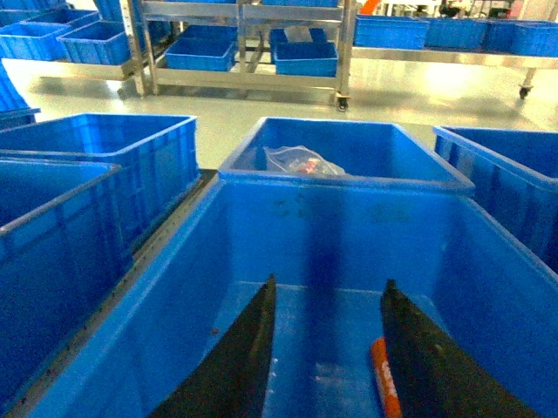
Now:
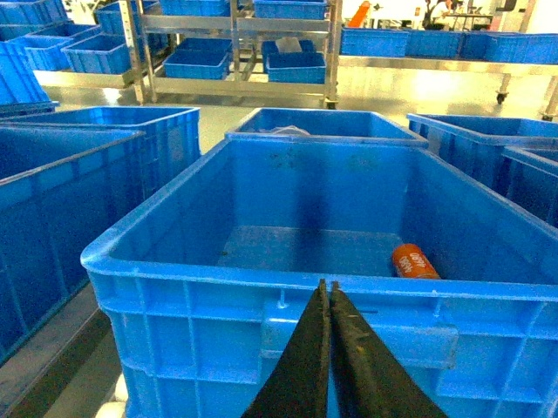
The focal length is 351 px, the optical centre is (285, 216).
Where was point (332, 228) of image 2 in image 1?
[349, 287]
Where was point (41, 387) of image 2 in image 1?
out of view
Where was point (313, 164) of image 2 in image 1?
[328, 213]
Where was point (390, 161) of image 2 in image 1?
[425, 212]
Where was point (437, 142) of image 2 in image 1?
[470, 166]
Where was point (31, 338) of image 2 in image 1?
out of view
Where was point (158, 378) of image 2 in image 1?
out of view
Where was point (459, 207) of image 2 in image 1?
[539, 320]
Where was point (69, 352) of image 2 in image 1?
out of view
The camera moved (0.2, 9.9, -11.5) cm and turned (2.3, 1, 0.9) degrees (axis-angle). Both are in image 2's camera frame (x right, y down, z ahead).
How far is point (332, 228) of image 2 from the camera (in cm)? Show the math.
Same point in image 1: (349, 287)
Lens distortion: small
Without the rotation = (349, 287) rotated by (-2.3, -1, -0.9) degrees = (344, 301)
Parallax in y = 301 - 228 = 73 px
Pixels from centre = 301 - 216 = 85 px
Depth = (focal length * move down - pixels from centre * move ahead) / parallax = (351 * 9.9 - 85 * (-11.5)) / 73 = (3474.9 - (-977.5)) / 73 = 4452.4 / 73 = 61.0 cm
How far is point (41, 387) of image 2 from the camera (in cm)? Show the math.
Same point in image 1: out of view, so can't triangulate
Depth by eye ≈ 29.9 cm
